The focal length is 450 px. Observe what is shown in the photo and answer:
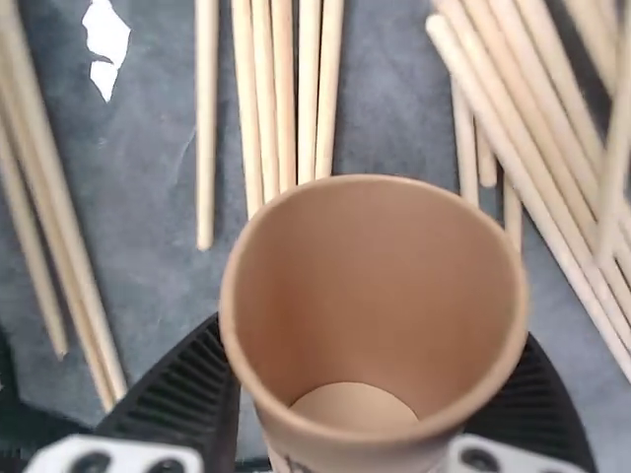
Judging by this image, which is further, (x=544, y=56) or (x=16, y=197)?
(x=16, y=197)

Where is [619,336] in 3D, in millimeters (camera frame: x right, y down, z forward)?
(128, 44, 185)

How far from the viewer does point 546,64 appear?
13.1 cm

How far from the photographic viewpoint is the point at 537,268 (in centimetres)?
17.7

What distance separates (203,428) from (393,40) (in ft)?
0.379

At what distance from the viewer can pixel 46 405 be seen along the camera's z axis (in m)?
0.224

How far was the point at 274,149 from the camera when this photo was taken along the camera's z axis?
0.148 m

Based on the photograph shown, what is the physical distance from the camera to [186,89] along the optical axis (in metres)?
0.143

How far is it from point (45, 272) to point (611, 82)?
0.211 meters

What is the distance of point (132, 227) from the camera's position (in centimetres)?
17.0

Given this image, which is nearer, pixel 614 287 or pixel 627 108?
pixel 627 108

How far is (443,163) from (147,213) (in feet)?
0.355

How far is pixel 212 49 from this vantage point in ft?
0.438

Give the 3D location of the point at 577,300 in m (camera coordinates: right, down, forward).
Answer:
(0.109, 0.028, 0.184)

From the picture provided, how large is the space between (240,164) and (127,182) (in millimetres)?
41

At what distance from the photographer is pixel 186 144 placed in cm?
15.3

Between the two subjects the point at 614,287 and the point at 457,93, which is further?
the point at 614,287

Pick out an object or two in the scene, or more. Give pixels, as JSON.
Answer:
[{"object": "upright cup", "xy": [374, 296]}]
